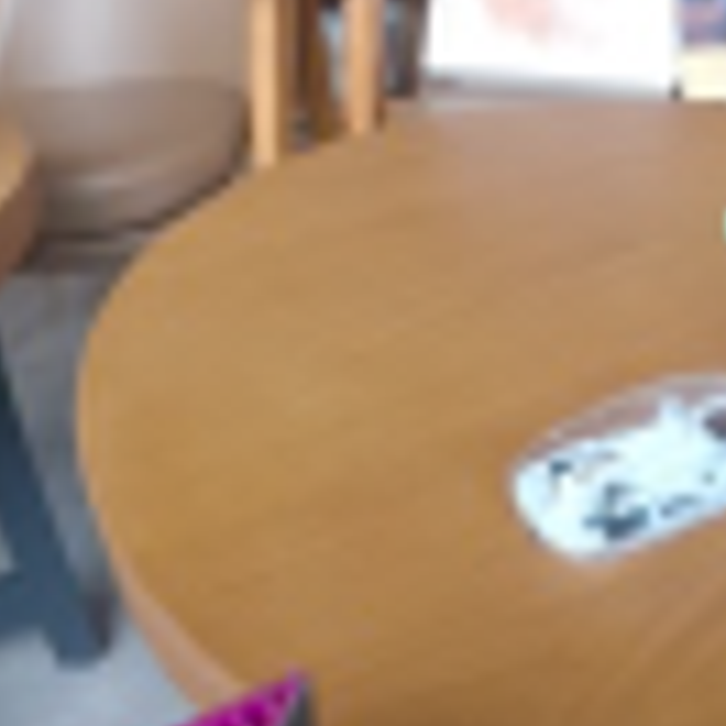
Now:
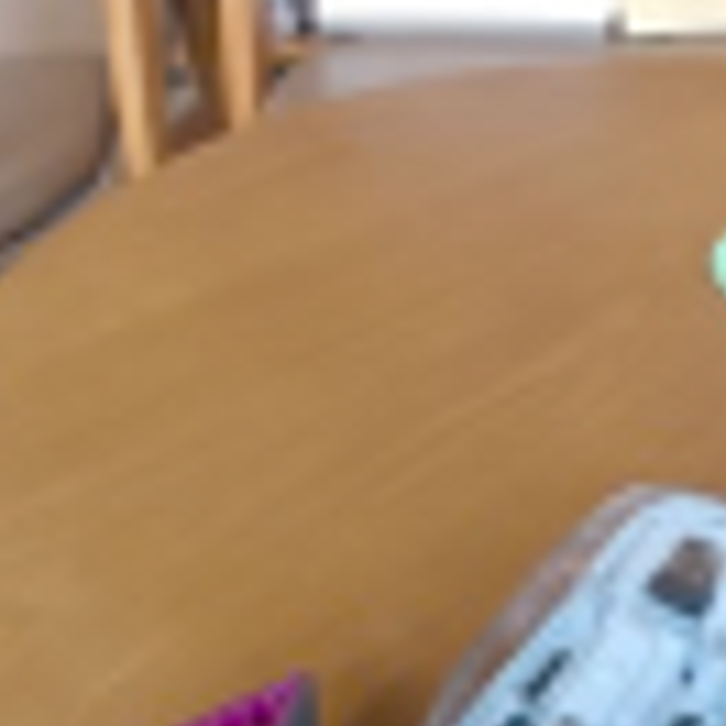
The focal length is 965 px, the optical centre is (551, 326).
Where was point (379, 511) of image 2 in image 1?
[493, 330]
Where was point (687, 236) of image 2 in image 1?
[711, 210]
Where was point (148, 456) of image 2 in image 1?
[335, 298]
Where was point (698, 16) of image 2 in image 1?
out of view
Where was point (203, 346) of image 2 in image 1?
[369, 246]
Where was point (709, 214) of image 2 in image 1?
out of view
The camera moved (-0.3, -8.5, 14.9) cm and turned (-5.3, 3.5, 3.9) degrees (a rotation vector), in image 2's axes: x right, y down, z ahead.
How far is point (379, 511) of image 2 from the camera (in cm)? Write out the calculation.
Match in image 1: (493, 330)
Lens distortion: small
Without the rotation = (493, 330) rotated by (5.3, -3.5, -3.9) degrees = (431, 246)
Parallax in y = 246 - 511 = -265 px
Pixels from centre = 246 - 326 = -80 px
Depth = (focal length * move down - pixels from centre * move ahead) / parallax = (965 * (-8.5) - (-80) * 14.9) / (-265) = (-8202.5 - (-1192)) / (-265) = -7010.5 / (-265) = 26.5 cm
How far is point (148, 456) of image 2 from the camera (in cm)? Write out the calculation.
Match in image 1: (335, 298)
Lens distortion: too large to triangulate
Estimated depth: about 27.6 cm
